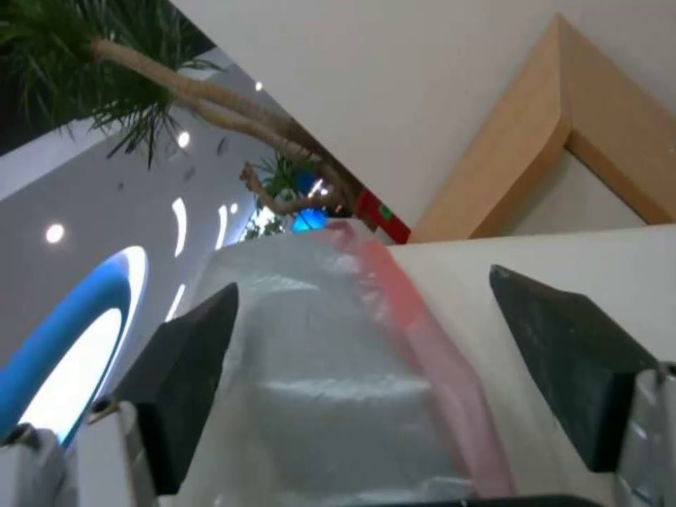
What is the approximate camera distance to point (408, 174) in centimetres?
77.5

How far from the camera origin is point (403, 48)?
664mm

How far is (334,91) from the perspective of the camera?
76.7cm

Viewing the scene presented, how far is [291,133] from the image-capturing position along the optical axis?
1.25 metres

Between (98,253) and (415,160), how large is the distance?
3.38 meters

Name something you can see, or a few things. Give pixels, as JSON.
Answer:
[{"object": "trash can", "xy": [562, 254]}]

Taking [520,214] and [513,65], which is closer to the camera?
[520,214]

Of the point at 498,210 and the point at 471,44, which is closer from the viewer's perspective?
the point at 498,210

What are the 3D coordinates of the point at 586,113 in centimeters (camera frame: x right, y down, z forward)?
(24.3, -10.3, 32.9)

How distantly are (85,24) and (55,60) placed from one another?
13.2 centimetres

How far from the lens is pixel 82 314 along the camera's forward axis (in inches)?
122.13

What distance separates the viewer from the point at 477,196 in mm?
419

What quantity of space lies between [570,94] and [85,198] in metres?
3.56

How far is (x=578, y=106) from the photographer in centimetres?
32.9

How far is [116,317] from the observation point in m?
3.44

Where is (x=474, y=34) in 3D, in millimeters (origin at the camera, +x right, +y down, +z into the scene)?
(245, -292, 603)

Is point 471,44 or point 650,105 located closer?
point 650,105

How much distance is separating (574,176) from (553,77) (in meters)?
0.11
